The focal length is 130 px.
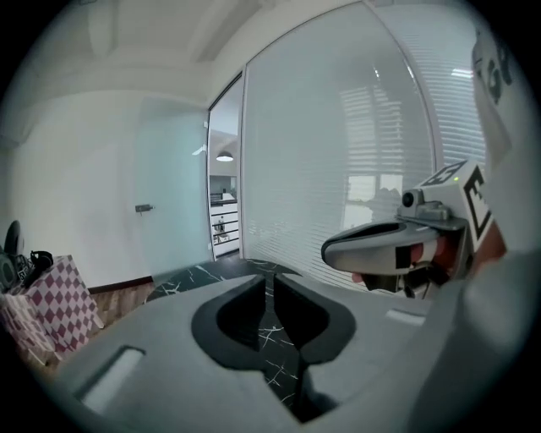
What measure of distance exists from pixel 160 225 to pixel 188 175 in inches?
28.70

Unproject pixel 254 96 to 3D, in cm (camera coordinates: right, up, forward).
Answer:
(-12.4, 89.6, 77.2)

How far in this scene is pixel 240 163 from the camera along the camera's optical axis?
96.4 cm

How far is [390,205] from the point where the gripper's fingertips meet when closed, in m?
0.528

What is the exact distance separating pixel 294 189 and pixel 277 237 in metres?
0.319

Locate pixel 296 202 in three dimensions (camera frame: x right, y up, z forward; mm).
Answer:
(136, 59, 677)

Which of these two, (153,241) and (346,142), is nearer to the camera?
(346,142)

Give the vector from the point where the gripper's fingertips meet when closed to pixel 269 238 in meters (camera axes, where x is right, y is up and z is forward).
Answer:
(-0.020, -0.115, 0.747)

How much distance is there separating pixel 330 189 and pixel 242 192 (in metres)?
0.679

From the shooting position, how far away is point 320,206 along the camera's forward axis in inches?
23.04

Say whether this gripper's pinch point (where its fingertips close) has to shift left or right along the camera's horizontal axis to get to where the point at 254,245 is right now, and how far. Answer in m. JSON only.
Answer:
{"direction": "left", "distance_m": 0.142}

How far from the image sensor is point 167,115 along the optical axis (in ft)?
3.613

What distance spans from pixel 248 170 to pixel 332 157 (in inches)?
24.10

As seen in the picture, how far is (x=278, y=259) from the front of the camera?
81.9cm

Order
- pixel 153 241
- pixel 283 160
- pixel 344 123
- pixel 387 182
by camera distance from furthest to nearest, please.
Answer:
pixel 153 241 → pixel 283 160 → pixel 344 123 → pixel 387 182

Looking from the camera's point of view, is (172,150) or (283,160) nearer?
(283,160)

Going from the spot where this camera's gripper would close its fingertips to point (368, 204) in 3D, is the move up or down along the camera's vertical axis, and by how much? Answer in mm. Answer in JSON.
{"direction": "up", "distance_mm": 90}

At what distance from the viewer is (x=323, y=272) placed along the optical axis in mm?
608

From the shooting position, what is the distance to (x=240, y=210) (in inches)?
40.58

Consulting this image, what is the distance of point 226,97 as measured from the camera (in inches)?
47.33

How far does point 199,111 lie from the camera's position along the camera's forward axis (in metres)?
1.372

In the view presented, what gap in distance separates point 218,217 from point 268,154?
1820 millimetres

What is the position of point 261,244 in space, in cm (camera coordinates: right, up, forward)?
(-6.9, -23.1, 91.9)

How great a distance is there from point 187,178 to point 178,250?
98.6 cm

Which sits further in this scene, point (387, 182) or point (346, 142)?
point (346, 142)

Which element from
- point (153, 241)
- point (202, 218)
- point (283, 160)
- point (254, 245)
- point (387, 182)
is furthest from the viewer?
point (202, 218)

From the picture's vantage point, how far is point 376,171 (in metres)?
0.398
